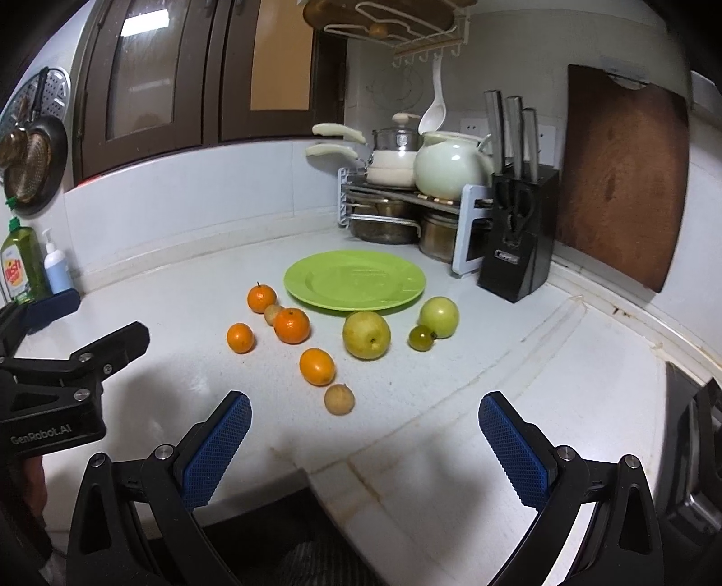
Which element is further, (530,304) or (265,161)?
(265,161)

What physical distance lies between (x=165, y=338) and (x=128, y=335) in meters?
0.247

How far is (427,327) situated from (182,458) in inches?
10.77

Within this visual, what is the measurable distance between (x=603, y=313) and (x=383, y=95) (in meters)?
0.738

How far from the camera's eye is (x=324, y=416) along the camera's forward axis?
22.7cm

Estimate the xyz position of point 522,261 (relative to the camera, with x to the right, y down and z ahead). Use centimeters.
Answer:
(24.8, -7.6, 38.3)

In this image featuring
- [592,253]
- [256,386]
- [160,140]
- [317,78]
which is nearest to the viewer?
[256,386]

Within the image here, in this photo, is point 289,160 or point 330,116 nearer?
point 289,160

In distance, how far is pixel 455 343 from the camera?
320 mm

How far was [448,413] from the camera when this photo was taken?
23.1 centimetres

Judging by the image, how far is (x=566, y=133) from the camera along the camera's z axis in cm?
34.2

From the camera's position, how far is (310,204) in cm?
68.8

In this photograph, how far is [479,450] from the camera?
195 mm

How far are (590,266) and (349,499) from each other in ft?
1.890

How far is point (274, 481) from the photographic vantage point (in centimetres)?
16.9

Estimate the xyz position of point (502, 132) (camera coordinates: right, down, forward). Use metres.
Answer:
(0.196, -0.255, 0.304)

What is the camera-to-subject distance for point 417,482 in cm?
17.3
